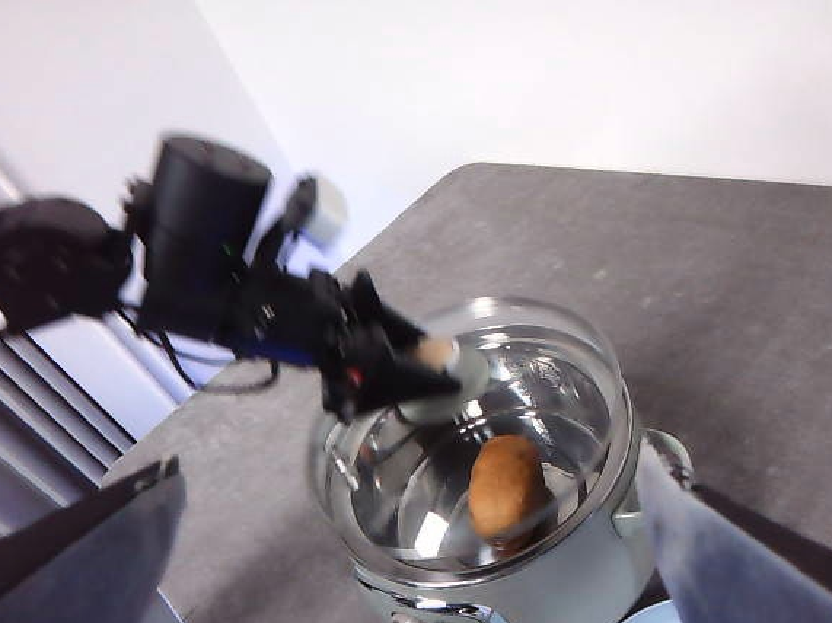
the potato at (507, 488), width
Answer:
roughly 6.2 cm
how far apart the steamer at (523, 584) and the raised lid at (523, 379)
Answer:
That's roughly 19.4 cm.
